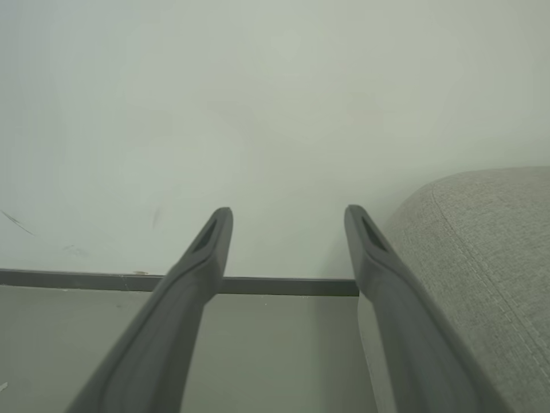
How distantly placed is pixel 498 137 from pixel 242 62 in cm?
30.8

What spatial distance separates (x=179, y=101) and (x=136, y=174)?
5.09 inches

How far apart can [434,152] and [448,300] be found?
0.701 ft

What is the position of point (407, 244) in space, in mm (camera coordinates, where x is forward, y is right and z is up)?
(254, 119, -34)

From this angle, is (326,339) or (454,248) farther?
(326,339)

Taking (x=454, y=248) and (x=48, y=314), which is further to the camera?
(x=48, y=314)

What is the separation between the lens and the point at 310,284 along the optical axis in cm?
51.3

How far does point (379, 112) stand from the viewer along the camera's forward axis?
319mm

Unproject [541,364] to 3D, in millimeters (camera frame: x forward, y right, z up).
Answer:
(136, 134, -79)

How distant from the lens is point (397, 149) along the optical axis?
34.6cm

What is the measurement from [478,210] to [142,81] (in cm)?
34.8

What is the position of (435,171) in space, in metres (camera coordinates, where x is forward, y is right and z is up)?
(0.361, 0.207, 0.045)

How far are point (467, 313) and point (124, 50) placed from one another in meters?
0.383

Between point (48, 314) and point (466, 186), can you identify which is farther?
point (48, 314)

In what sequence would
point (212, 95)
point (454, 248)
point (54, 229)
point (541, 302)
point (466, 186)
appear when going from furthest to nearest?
point (54, 229) > point (212, 95) > point (466, 186) > point (454, 248) > point (541, 302)

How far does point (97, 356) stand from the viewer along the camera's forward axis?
44.4 cm

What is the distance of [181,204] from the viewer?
1.363 ft

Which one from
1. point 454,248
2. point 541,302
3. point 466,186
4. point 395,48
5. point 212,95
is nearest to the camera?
point 541,302

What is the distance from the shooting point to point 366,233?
0.290 feet

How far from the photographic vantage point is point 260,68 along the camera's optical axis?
0.297 metres

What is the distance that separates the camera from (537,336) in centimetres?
14.4

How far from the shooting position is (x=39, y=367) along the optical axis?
429mm

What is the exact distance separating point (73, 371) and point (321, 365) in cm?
38.5
